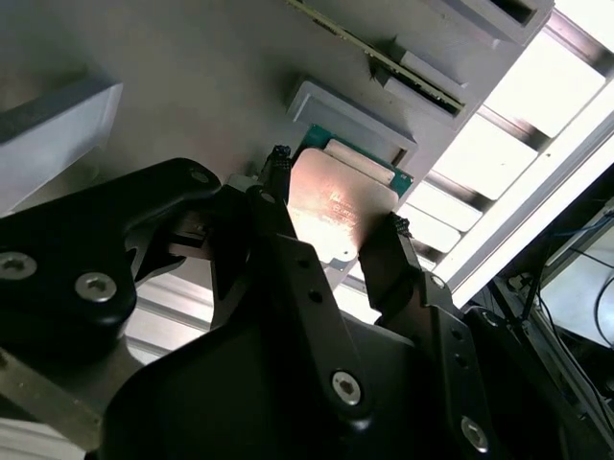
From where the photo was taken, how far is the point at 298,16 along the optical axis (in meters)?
0.149

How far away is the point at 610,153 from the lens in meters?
0.187

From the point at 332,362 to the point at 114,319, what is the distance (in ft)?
0.121

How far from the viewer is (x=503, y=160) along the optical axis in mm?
189

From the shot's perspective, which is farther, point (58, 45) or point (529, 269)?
point (529, 269)

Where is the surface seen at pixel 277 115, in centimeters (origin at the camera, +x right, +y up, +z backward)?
(-1.2, 5.1, -17.1)

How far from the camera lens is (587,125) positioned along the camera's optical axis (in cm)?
17.9

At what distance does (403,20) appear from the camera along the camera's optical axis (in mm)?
149

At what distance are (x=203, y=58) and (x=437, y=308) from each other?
13.3 centimetres

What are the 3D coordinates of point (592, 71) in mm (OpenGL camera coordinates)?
(126, 69, -166)

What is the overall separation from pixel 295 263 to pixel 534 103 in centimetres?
15.4

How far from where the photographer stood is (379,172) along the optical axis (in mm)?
140

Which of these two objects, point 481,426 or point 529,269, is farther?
point 529,269

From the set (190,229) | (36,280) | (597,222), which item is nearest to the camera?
(36,280)

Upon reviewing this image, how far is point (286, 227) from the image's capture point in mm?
102

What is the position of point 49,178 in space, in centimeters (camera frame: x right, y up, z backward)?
(-9.5, 1.8, -14.0)

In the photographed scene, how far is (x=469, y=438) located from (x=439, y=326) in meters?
0.030

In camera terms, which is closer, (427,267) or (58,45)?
(58,45)

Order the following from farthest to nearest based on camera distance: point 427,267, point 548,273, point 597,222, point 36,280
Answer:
point 548,273
point 597,222
point 427,267
point 36,280

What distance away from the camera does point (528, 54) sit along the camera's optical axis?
162 millimetres

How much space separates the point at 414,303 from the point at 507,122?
0.392ft

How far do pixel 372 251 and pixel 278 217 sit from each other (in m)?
0.057

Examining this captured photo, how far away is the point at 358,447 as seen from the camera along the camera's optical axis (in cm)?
5.8
